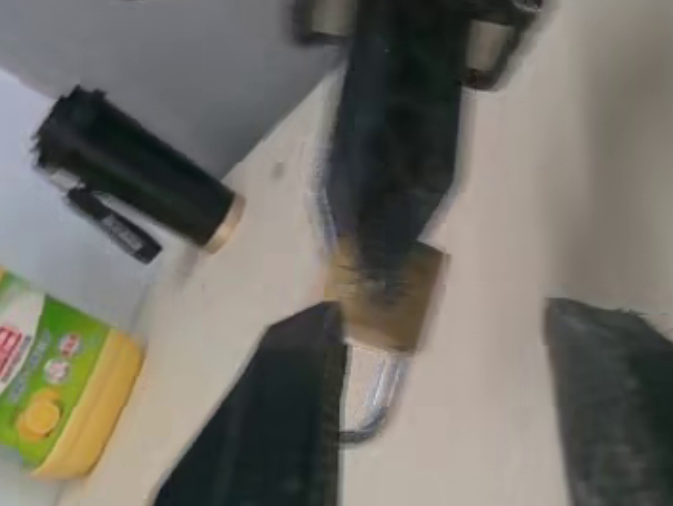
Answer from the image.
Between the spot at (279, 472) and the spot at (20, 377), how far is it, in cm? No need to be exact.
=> 69
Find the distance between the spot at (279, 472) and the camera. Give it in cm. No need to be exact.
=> 7
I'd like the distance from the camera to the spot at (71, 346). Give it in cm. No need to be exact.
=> 73
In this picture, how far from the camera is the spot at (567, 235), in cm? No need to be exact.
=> 29
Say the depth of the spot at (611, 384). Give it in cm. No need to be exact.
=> 8
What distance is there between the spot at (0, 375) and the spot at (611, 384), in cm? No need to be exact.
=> 70
